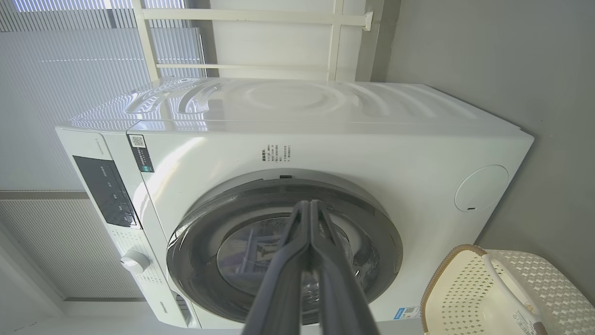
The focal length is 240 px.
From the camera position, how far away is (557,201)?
339mm

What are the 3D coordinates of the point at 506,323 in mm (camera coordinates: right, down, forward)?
(425, 317, 450)

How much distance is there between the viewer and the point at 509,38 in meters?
0.417

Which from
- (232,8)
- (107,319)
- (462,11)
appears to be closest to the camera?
(462,11)

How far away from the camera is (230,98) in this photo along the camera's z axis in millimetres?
477

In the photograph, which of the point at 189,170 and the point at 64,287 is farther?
the point at 64,287

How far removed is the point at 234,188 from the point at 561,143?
50.0 centimetres

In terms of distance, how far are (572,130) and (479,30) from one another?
0.303 m

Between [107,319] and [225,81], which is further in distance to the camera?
[107,319]

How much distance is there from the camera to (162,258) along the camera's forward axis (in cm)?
49.9

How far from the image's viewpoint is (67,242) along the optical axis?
1.312 meters

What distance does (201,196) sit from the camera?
1.331 ft

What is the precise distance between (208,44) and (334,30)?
48.7 cm

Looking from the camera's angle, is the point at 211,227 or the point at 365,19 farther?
the point at 365,19

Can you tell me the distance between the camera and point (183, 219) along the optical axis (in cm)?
39.7

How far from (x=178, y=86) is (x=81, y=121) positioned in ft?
0.737

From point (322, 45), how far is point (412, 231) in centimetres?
78.1

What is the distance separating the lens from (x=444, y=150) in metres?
0.358

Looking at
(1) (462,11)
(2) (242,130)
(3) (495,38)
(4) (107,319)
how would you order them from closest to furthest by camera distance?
(2) (242,130)
(3) (495,38)
(1) (462,11)
(4) (107,319)

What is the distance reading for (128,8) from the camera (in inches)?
32.89

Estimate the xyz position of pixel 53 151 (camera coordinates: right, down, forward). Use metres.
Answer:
(-1.141, -0.074, 1.090)

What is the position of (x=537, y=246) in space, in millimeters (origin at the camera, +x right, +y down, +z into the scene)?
(395, 131, 365)

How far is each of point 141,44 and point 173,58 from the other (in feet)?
0.390
